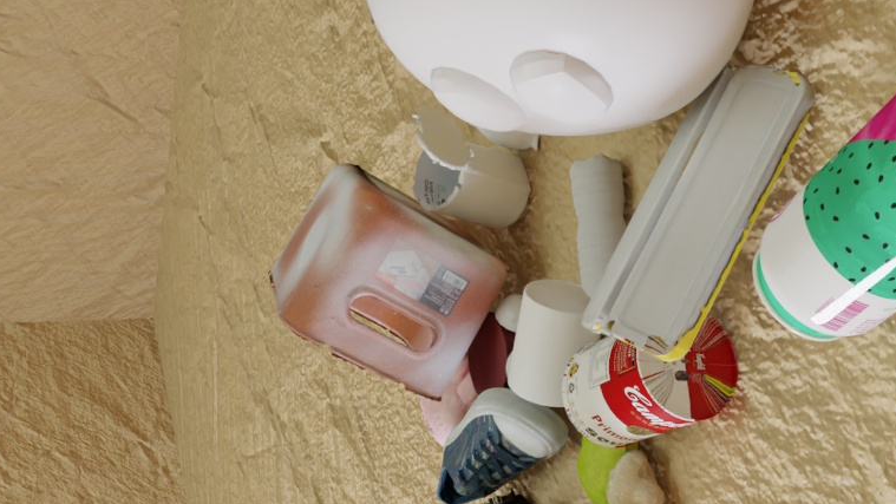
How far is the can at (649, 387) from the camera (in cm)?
82.0
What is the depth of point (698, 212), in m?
0.72
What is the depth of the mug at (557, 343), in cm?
94.8
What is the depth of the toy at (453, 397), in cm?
121.1
